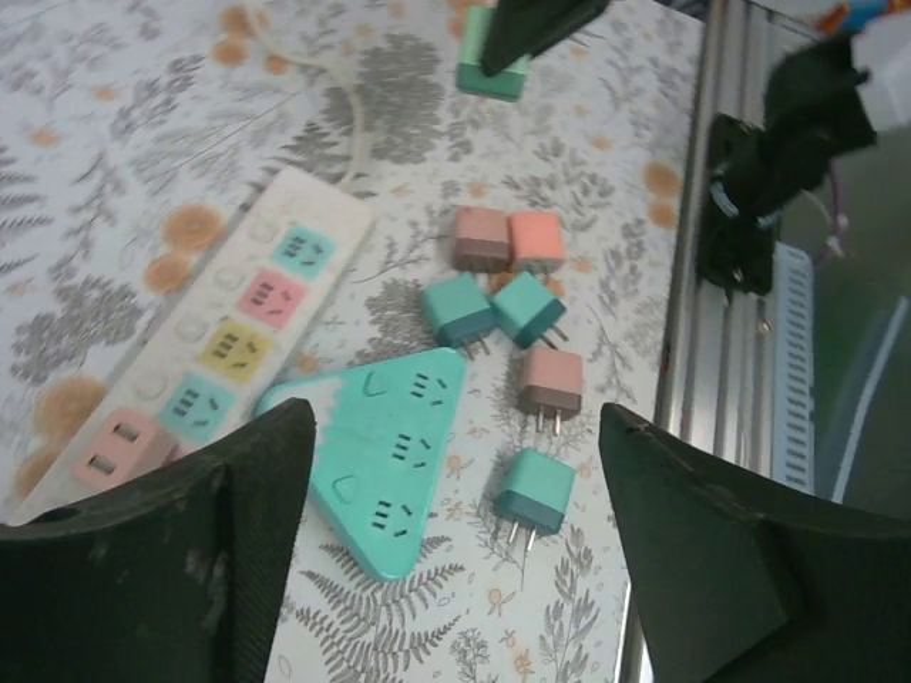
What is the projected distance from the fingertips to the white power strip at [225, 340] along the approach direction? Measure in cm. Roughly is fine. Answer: 14
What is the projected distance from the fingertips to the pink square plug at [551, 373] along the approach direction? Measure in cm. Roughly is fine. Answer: 16
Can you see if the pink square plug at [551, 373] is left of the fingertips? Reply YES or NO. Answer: NO
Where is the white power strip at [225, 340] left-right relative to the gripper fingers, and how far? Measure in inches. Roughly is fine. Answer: left 6
